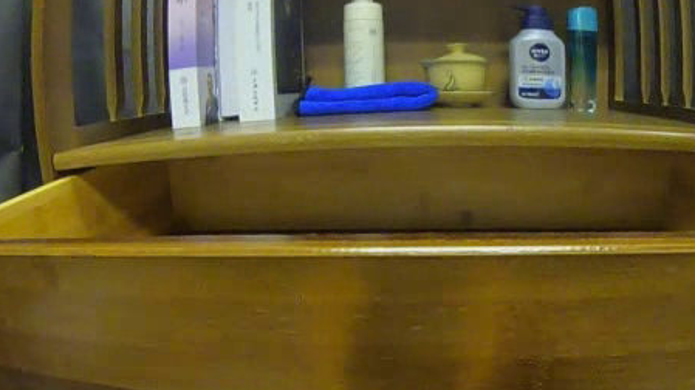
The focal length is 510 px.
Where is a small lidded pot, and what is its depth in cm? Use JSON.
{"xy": [460, 73], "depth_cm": 51.2}
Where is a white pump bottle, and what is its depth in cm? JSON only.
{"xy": [364, 27], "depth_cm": 48.6}
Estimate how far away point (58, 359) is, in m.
0.155
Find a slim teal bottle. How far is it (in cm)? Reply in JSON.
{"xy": [582, 58], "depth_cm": 50.6}
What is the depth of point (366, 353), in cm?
14.5
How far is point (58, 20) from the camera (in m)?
0.268
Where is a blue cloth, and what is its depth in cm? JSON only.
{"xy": [367, 98], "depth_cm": 46.4}
